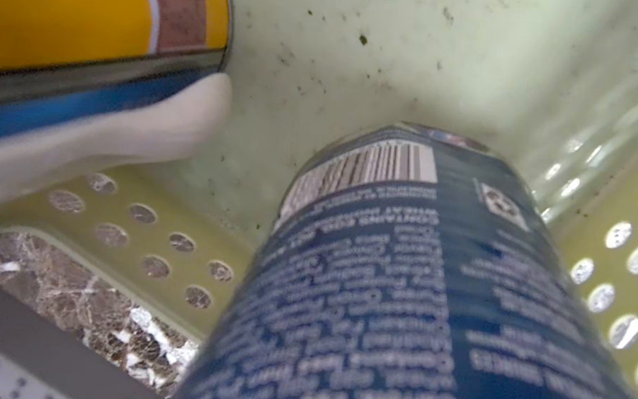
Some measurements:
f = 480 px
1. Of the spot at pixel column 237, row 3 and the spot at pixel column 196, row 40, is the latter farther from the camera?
no
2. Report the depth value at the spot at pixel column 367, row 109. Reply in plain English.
I'd estimate 159 millimeters.
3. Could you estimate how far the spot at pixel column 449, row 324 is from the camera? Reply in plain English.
Depth: 60 millimeters.
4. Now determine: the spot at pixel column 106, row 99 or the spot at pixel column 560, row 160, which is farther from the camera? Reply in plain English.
The spot at pixel column 560, row 160 is farther.
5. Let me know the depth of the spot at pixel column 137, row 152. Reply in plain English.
Estimated at 117 millimeters.
